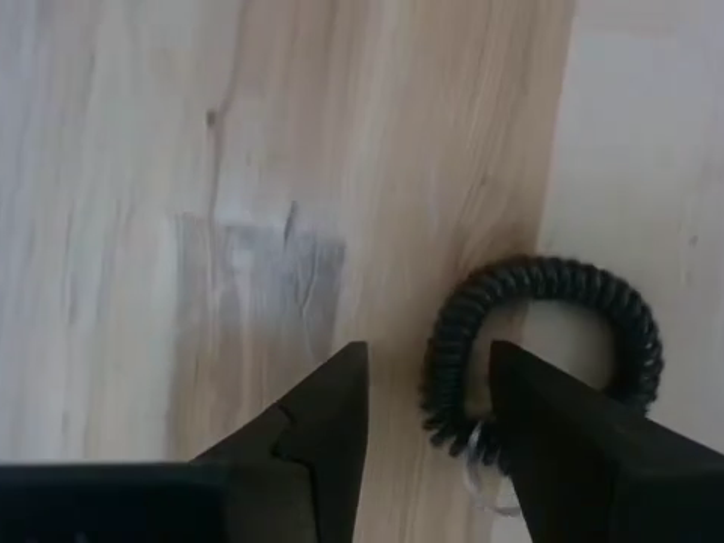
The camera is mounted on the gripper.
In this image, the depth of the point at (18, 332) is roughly 0.120 m.
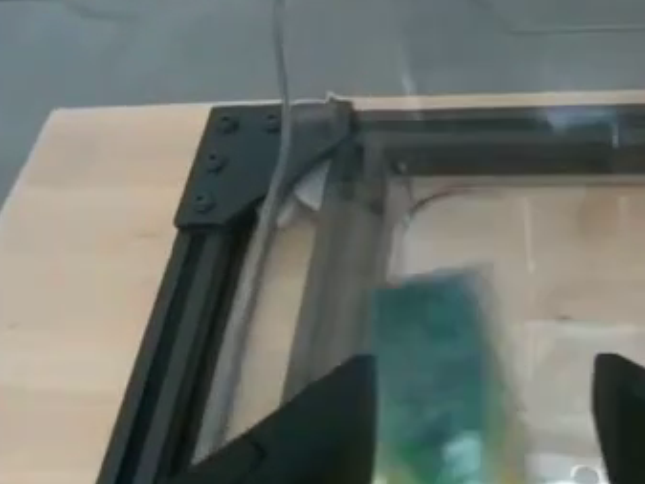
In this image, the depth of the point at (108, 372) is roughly 0.256 m.
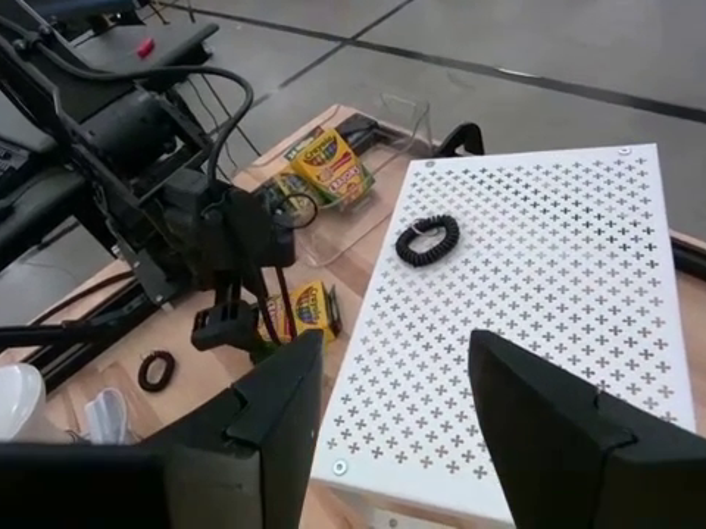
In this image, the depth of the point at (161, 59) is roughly 1.011 m.
